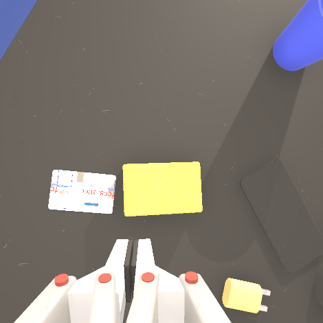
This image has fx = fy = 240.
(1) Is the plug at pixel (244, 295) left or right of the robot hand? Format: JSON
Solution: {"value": "right"}
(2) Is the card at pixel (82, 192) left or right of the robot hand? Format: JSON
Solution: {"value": "left"}
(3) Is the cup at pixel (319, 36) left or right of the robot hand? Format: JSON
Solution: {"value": "right"}
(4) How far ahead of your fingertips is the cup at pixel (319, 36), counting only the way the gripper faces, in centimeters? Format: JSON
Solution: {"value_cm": 21.7}
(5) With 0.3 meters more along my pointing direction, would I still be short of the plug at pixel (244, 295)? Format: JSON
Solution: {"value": false}
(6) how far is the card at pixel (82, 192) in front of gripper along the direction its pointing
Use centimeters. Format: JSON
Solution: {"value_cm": 21.0}
